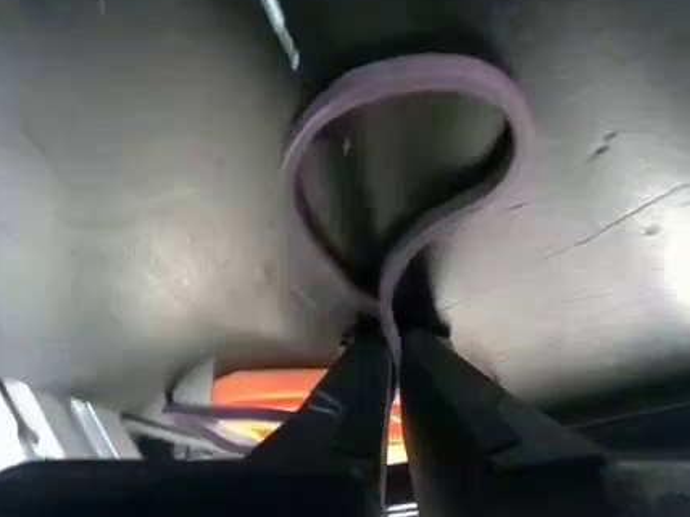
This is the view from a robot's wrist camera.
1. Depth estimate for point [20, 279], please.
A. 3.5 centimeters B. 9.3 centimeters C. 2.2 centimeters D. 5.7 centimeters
B.
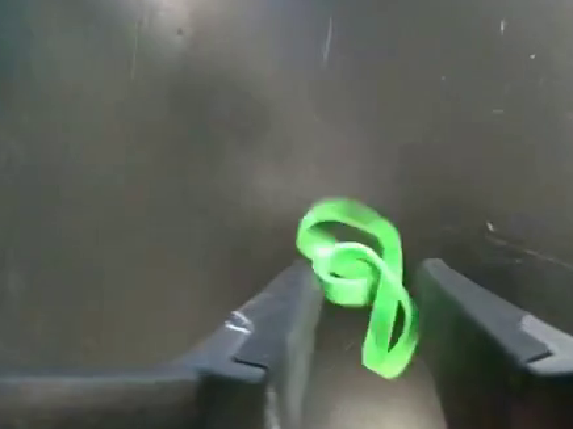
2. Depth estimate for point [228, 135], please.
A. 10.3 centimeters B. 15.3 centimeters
B.
